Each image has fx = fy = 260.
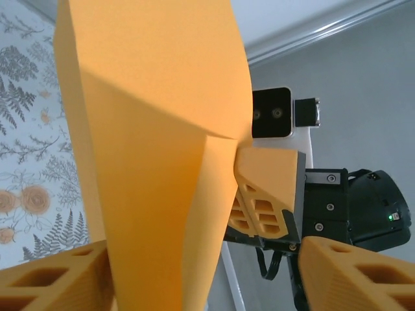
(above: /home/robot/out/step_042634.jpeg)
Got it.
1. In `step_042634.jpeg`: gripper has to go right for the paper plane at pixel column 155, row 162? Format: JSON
{"result": false}
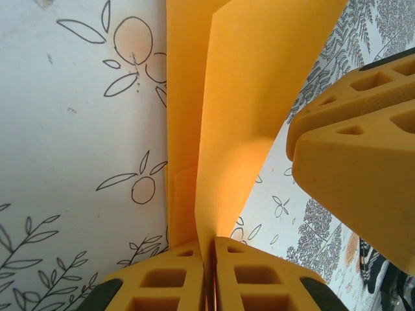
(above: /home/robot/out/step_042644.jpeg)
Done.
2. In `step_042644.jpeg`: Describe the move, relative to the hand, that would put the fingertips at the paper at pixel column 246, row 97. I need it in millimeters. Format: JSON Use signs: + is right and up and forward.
{"right_mm": 12, "up_mm": 53, "forward_mm": 14}
